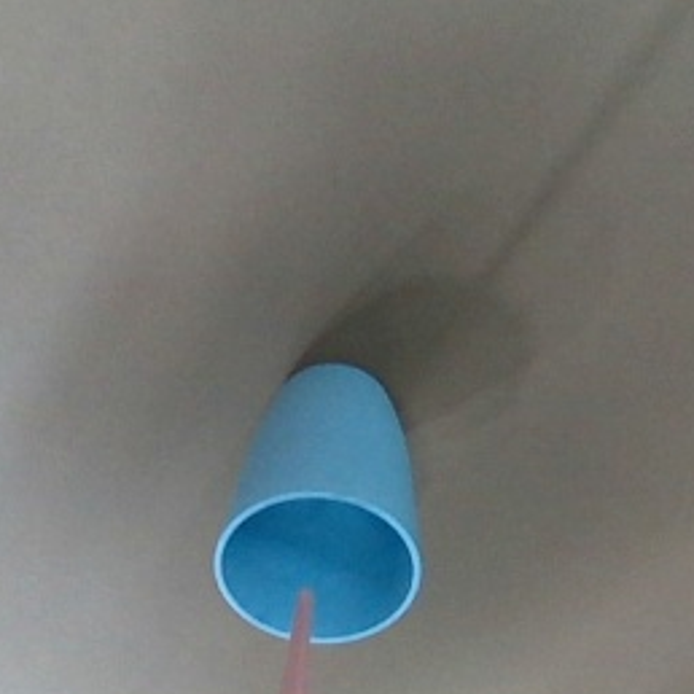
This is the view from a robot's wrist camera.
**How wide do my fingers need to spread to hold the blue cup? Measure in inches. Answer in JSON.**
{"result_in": 2.6}

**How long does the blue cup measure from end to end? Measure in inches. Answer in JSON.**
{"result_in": 4.5}

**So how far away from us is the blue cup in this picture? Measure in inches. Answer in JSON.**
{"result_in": 17.1}

